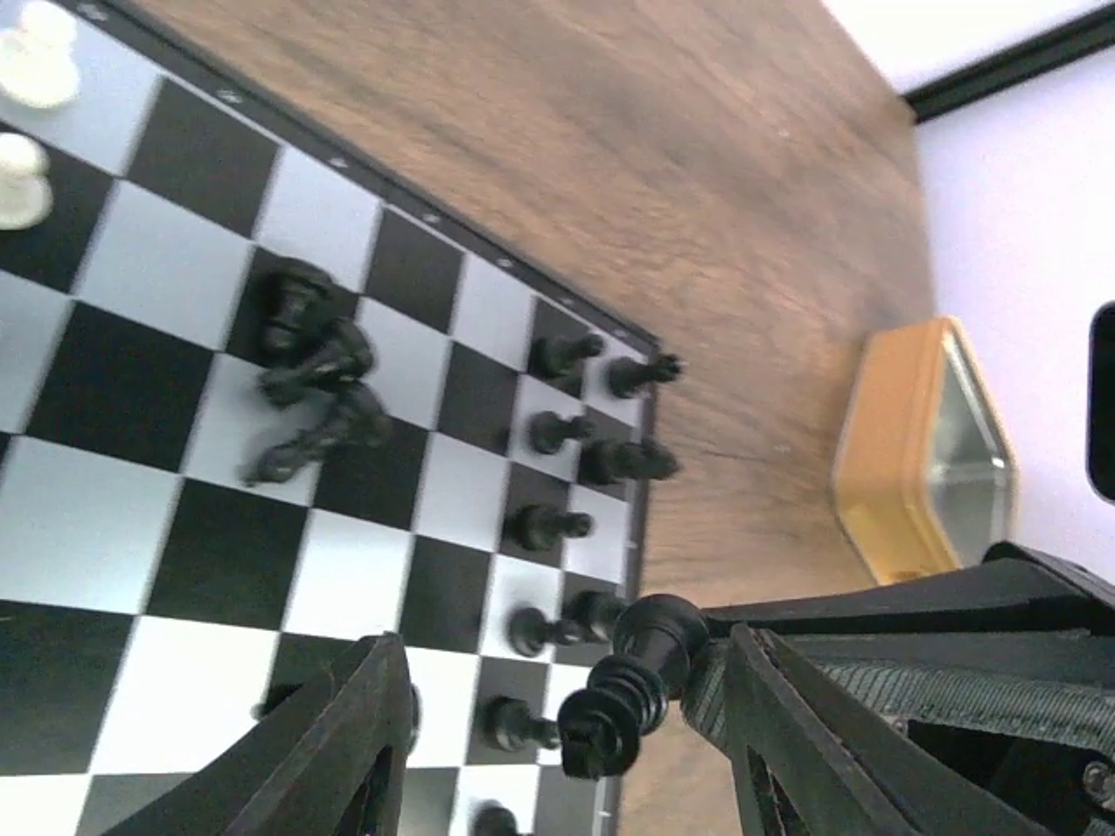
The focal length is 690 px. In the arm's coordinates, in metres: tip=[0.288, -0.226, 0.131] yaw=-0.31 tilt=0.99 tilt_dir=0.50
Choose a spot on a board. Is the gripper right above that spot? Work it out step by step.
Board: pixel (171, 591)
Where the gripper would land: (258, 632)
Gap right in the picture ≈ -0.021 m
Gap up in the picture ≈ 0.010 m
Picture right, in the arm's axes = (cos(yaw), sin(yaw)) = (cos(-0.31), sin(-0.31)) = (0.952, -0.305)
Picture up, in the arm's axes = (-sin(yaw), cos(yaw)) = (0.305, 0.952)
Move = gap right · picture right + gap up · picture up = -0.021 · (0.952, -0.305) + 0.010 · (0.305, 0.952) = (-0.017, 0.016) m
Target = tip + move = (0.288, -0.226) + (-0.017, 0.016) = (0.271, -0.210) m
Length of the move = √((-0.017)² + 0.016²) = 0.023 m
Lined up (within 0.02 m)? 0.023 ≥ 0.02, so no
